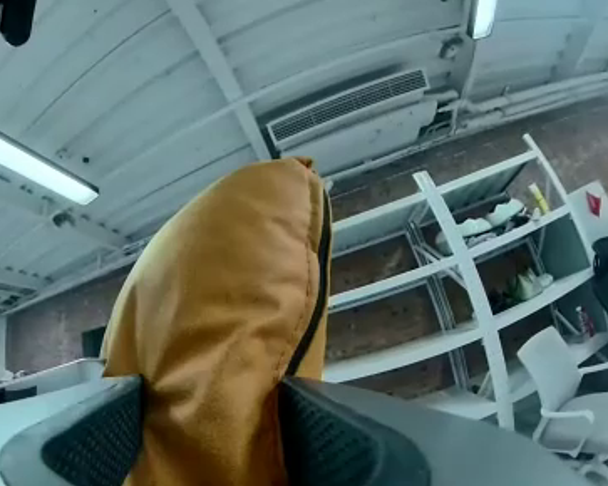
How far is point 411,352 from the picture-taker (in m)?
1.344

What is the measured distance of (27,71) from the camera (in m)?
0.694

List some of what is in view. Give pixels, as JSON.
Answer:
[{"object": "pillow", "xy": [221, 336]}]

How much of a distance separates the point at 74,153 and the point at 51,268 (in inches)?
97.93

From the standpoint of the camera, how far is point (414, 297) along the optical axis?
6.607ft

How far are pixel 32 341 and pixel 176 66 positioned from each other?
4394mm

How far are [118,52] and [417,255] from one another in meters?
2.427

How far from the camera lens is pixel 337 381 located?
132.7cm

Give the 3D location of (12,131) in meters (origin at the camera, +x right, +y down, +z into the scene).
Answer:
(-1.816, -0.823, 0.869)

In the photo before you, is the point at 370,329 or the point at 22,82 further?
the point at 370,329

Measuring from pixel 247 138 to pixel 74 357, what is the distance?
3317mm

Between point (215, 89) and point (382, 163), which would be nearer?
point (215, 89)

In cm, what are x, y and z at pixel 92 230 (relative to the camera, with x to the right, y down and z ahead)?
(-216.4, -16.7, 202.8)

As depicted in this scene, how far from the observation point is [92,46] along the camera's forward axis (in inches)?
33.24

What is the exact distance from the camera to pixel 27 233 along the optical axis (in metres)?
1.451

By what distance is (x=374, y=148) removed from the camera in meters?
2.209

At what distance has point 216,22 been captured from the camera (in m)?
1.114

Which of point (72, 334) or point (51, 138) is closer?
point (51, 138)
